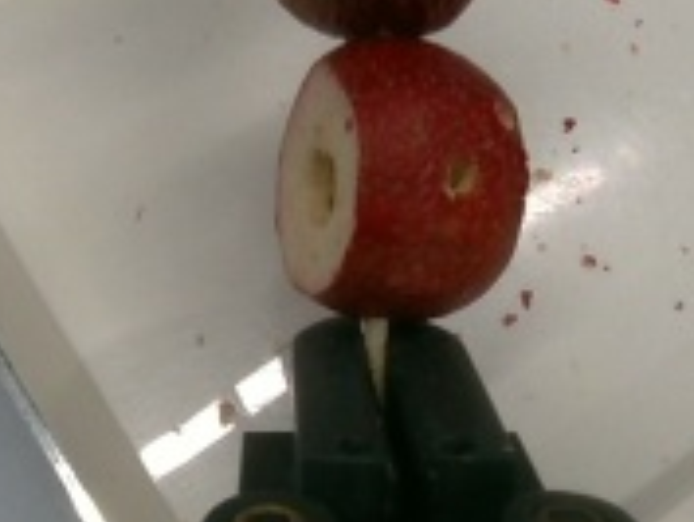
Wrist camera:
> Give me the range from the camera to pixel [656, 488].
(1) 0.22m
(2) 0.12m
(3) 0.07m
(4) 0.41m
2
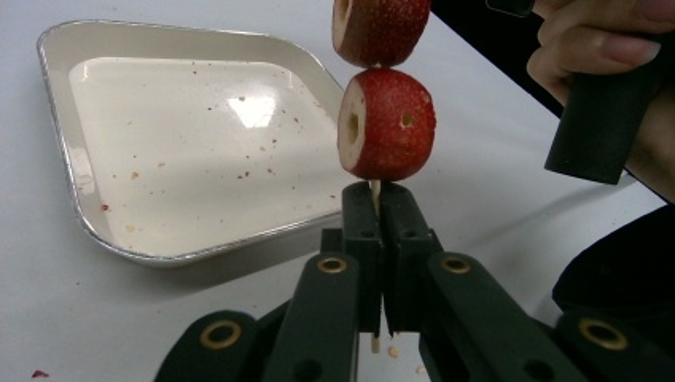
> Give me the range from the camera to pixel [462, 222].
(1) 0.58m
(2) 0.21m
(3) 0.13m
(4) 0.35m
2
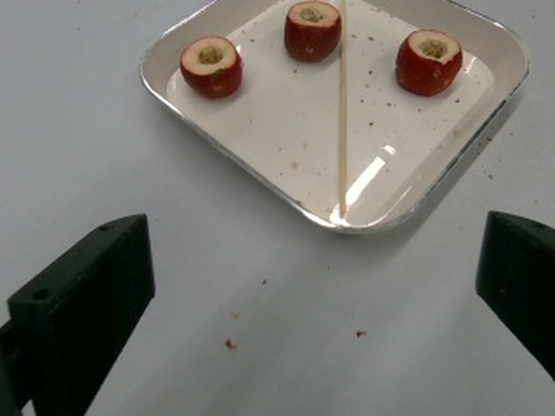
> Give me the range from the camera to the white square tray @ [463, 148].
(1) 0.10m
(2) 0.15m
2
